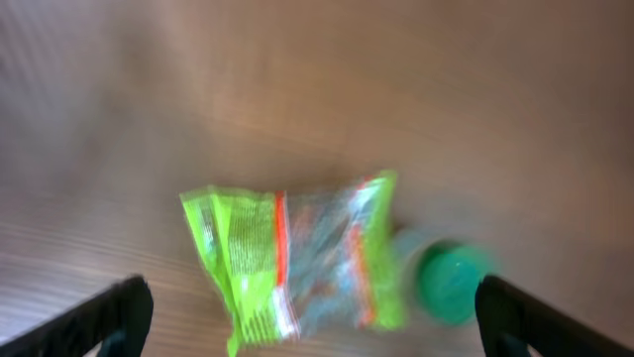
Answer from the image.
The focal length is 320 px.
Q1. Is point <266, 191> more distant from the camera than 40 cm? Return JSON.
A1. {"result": false}

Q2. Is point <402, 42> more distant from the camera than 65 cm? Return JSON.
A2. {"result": false}

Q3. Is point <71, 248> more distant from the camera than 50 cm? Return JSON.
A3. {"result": false}

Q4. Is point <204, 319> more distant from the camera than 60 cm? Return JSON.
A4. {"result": false}

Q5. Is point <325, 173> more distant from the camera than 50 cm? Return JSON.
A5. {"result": false}

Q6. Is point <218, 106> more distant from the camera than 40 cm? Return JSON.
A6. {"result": false}

